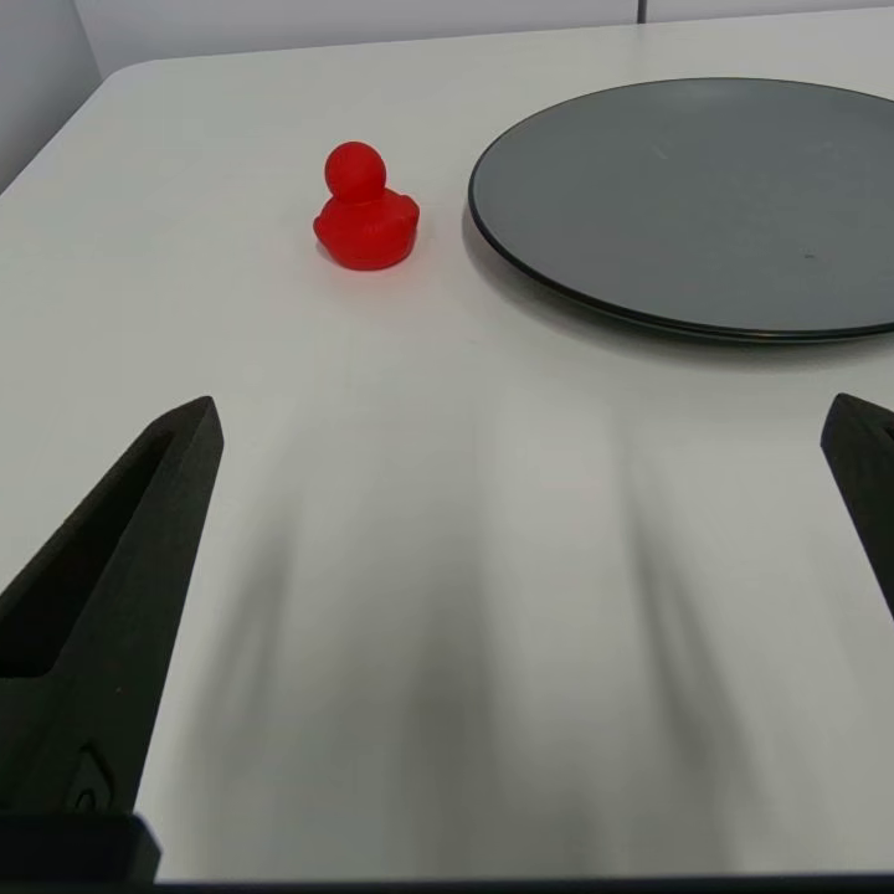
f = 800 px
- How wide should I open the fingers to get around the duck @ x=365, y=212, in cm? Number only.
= 3.9
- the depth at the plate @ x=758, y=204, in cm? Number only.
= 34.8
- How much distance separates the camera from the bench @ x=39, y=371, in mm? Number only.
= 308
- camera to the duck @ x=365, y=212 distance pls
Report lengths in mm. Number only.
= 334
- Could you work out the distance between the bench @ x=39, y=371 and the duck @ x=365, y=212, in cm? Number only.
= 14.3
